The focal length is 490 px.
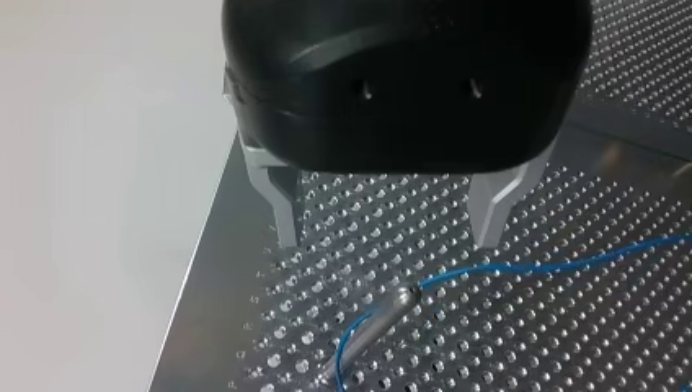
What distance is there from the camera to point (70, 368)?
1.021ft

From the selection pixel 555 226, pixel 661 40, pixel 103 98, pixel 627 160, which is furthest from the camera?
pixel 661 40

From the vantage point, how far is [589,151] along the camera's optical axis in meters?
0.537

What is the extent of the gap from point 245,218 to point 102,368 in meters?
0.141

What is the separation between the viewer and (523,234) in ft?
1.504

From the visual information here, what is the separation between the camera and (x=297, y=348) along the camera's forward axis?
349 millimetres

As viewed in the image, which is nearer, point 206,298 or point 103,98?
point 206,298

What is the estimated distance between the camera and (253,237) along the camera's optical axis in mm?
382

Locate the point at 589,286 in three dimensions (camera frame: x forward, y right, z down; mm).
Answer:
(447, 214, 68)

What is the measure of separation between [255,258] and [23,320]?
0.152m

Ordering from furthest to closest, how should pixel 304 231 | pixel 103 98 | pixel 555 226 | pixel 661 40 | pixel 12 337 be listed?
1. pixel 661 40
2. pixel 555 226
3. pixel 103 98
4. pixel 304 231
5. pixel 12 337

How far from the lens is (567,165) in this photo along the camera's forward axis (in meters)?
0.517

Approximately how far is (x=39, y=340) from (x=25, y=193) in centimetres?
11.4

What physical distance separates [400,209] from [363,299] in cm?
9.2

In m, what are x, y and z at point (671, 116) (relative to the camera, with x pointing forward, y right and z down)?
(0.613, 0.394, -0.117)

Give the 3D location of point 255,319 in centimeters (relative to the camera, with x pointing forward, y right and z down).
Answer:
(35.1, -6.8, 7.6)

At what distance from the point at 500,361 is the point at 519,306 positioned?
0.054 m

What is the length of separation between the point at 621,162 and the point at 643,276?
0.138 metres

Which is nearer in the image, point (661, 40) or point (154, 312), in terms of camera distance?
point (154, 312)

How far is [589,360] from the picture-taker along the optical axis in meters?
0.409

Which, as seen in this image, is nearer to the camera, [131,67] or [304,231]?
[304,231]

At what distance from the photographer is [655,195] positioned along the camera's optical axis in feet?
1.740

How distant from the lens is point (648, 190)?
1.745 feet
